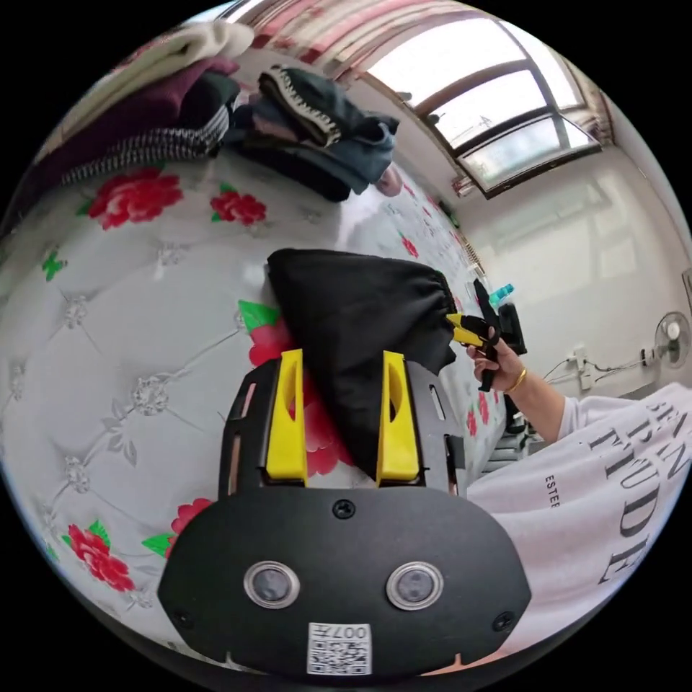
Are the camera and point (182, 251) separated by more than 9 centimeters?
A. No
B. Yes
B.
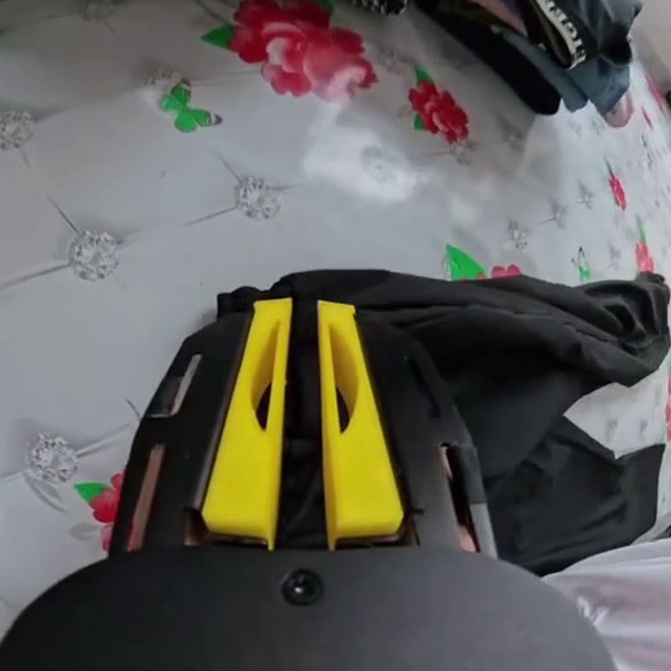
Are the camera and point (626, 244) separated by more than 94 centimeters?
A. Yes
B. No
B.
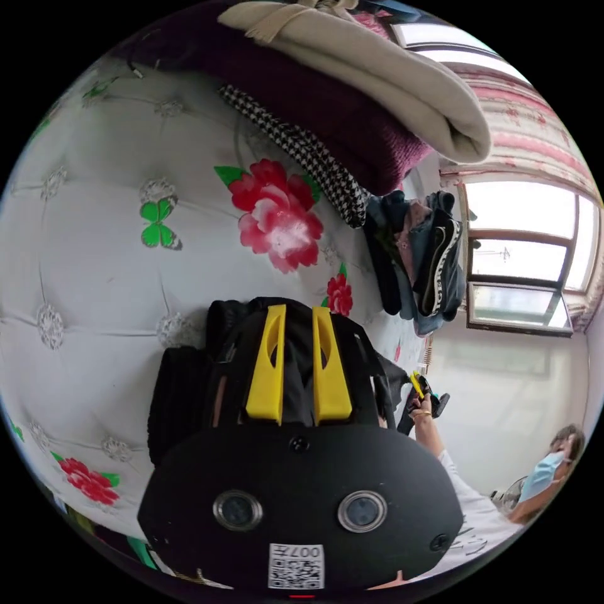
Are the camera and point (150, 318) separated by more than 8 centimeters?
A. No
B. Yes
B.
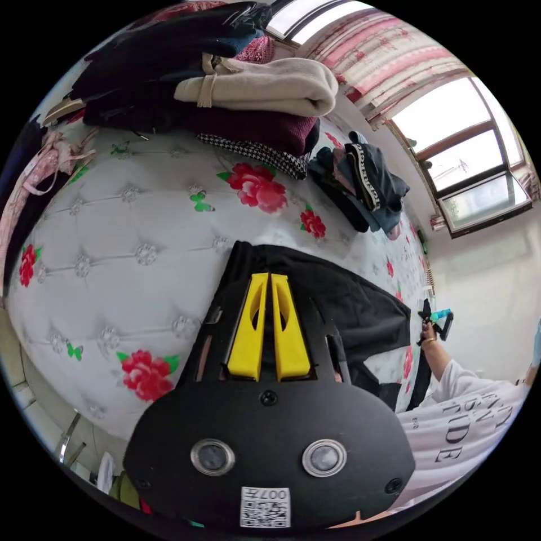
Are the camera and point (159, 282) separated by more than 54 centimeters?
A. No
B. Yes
A.
